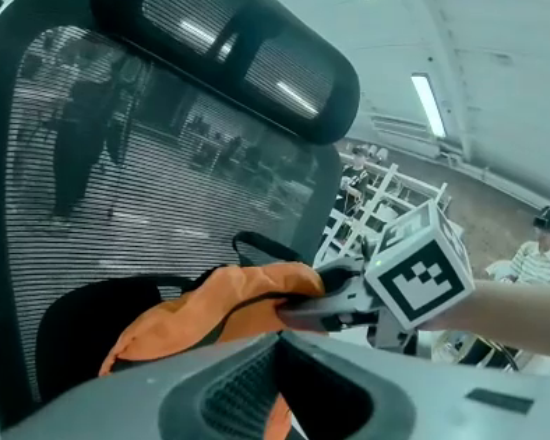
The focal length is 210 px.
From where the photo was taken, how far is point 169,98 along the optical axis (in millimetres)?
211

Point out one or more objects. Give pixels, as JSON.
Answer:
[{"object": "person", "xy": [542, 257]}]

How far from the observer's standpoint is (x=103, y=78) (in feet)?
0.510

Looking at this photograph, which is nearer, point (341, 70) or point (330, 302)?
point (330, 302)

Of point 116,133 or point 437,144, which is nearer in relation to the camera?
point 116,133

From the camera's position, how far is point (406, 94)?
8.962ft

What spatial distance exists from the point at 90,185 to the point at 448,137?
4481mm

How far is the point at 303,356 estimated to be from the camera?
0.083 metres

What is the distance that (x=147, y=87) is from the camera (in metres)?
0.190

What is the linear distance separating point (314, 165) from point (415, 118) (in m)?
4.103

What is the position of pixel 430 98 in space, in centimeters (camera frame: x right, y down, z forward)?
(183.5, -144.8, 198.2)

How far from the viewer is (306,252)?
390 millimetres

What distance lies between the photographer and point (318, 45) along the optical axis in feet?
0.865

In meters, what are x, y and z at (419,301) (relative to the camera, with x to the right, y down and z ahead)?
(0.110, 0.061, 0.136)

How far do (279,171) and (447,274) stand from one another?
0.270m

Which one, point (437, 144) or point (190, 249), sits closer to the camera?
point (190, 249)

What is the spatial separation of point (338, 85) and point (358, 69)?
3618mm

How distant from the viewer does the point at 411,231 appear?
0.489 feet
